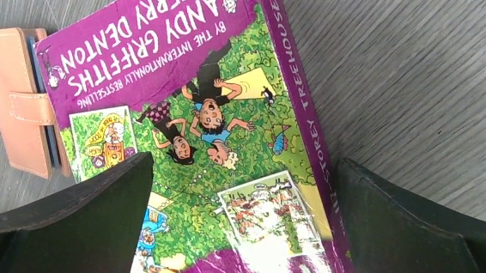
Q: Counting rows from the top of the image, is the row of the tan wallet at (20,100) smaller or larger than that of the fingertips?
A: smaller
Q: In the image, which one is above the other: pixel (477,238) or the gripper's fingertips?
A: the gripper's fingertips
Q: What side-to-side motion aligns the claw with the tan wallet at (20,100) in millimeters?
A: left by 153
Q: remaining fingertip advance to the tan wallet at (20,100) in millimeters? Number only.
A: 73
